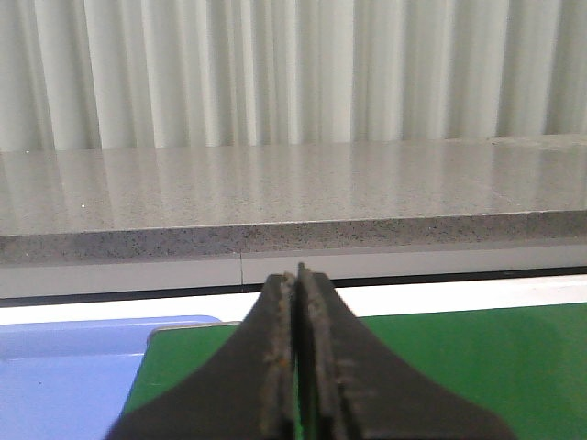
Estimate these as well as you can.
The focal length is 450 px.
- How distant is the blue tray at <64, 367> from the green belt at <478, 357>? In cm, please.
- Looks like 38.9 cm.
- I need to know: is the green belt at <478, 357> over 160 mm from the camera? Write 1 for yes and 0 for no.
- 1
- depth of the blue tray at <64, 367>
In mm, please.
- Maybe 455 mm.
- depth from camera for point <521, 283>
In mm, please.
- Point <521, 283> sits about 591 mm away.
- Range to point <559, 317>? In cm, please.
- 38.9 cm.
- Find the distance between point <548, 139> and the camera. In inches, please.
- Point <548, 139> sits about 41.5 in away.
